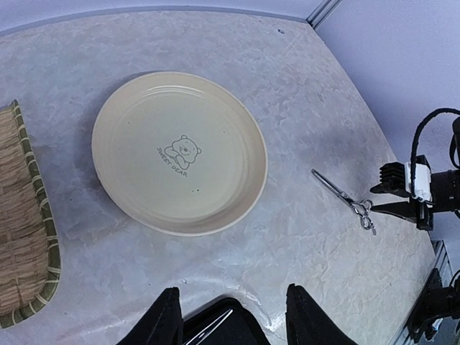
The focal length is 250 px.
### If the scissors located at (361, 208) switched sides relative to the gripper, would it end up on the camera's left?
a. yes
b. no
a. yes

### In a list sorted by increasing x-coordinate, would an object exactly at the image centre come after or before the woven bamboo tray located at (29, 247)?
a. before
b. after
b. after

### Should someone who says the scissors appears right of the gripper in the wrist camera view be corrected?
a. no
b. yes
a. no

